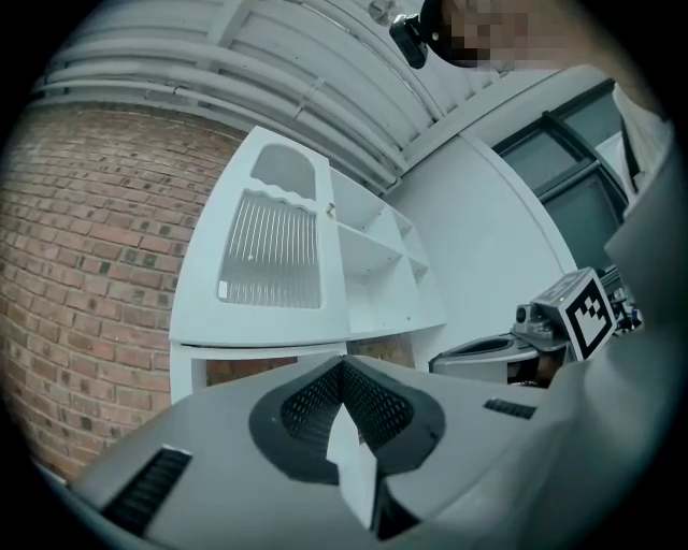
Q1. Of the surface at (266, 315) and the surface at (383, 211), which one is farther from the camera?
A1. The surface at (383, 211).

Q2. Range to the surface at (491, 242)? Round it. Write numbers in words.
A2. Eighty-five centimetres.

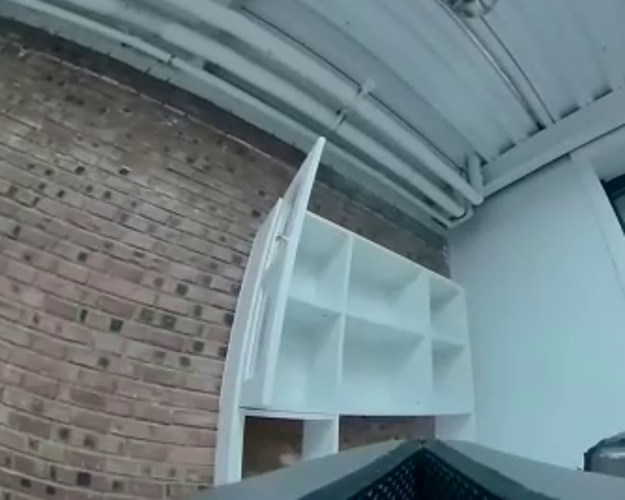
Q3. Of the surface at (289, 323) and the surface at (382, 201), which one is farther from the camera?
A3. The surface at (382, 201).

Q4. Range to the surface at (294, 98)? Round it. Write numbers in words.
A4. One hundred thirty-three centimetres.

